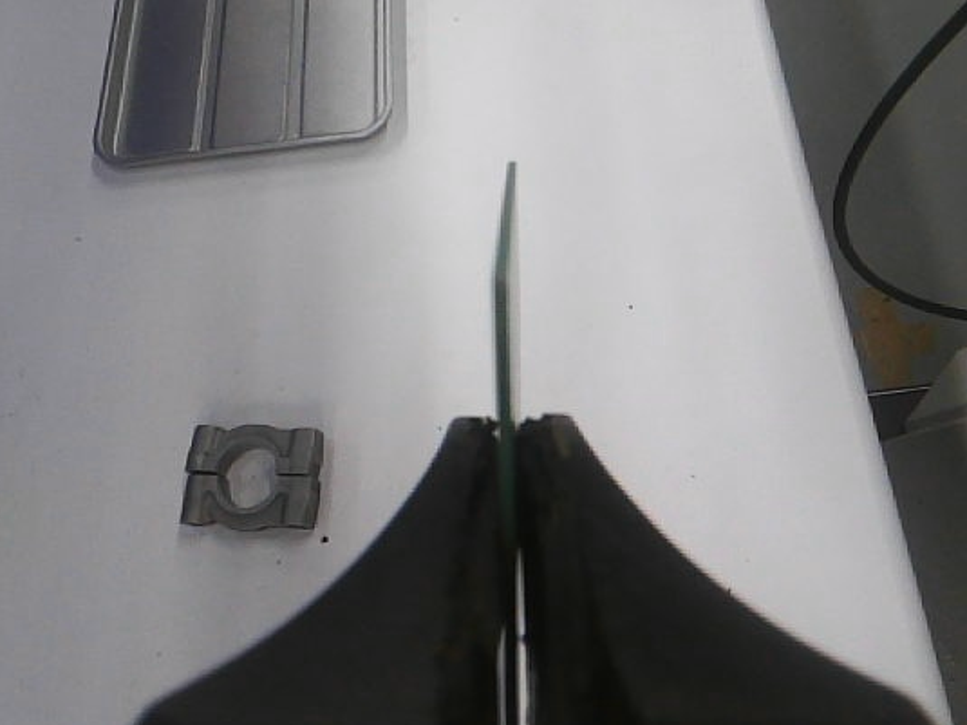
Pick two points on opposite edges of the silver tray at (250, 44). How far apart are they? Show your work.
Physical size ~ 14.1 cm
Edge pixels: (114, 24), (389, 24)
Size in the image = 389 - 114 = 275 px
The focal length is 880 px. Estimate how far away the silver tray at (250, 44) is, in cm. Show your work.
Distance from the camera = focal length * physical size / size in the image = 880 * 14.1 / 275 = 45.1 cm
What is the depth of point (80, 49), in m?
0.462
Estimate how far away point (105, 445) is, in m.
0.368
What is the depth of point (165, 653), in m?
0.330
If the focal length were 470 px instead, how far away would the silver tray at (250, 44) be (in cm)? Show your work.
Distance from the camera = focal length * physical size / size in the image = 470 * 14.1 / 275 = 24.1 cm
